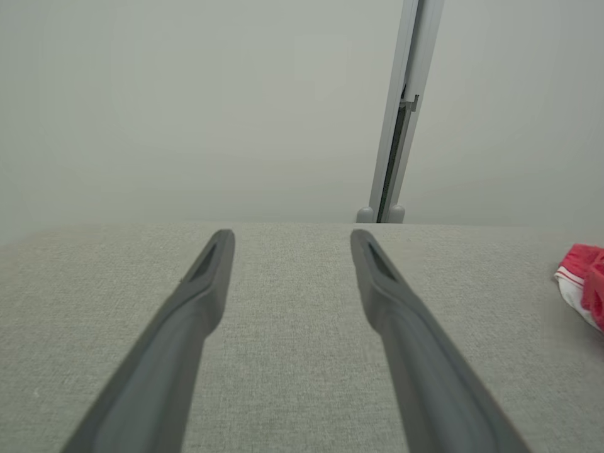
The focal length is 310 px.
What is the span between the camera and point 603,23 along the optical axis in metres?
0.602

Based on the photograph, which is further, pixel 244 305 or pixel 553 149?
pixel 553 149

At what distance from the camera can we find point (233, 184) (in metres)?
0.704

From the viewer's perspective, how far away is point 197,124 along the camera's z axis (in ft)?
2.097

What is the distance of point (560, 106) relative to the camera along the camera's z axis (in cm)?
68.0

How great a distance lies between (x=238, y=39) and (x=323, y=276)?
505 millimetres

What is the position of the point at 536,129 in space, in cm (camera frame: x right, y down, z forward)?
(55.3, -23.0, 70.1)

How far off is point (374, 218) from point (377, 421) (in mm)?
632

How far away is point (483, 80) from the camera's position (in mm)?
648

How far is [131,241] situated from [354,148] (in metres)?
0.499

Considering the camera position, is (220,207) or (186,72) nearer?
(186,72)

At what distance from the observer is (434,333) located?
6.6cm

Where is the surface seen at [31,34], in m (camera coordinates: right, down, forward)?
(-0.495, -0.353, 0.539)

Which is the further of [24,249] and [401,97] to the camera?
[401,97]

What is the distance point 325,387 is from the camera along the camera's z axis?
0.197 metres

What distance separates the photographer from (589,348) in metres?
0.230

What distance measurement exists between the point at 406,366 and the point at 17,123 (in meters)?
0.845

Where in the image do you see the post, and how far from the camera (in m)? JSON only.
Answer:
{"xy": [396, 125], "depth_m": 0.701}
